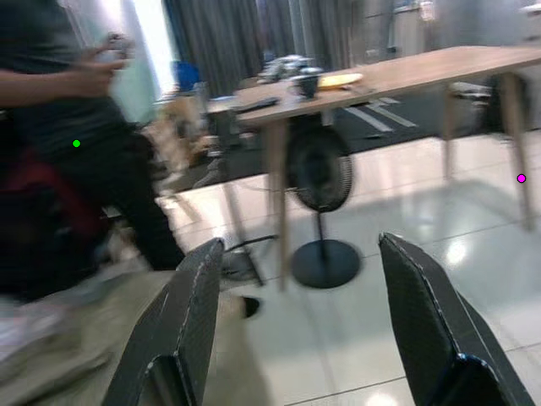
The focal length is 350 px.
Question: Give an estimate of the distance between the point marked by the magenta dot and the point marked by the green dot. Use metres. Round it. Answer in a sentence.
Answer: The point marked by the green dot lies at a distance from the point marked by the magenta dot of about 1.45 meters.

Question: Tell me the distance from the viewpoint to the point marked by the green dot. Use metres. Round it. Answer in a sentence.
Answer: Relative to the camera, the point marked by the green dot sits at a depth of 0.87 meters.

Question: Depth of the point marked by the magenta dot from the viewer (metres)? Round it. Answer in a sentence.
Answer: The picture puts the point marked by the magenta dot at a depth of 1.24 meters.

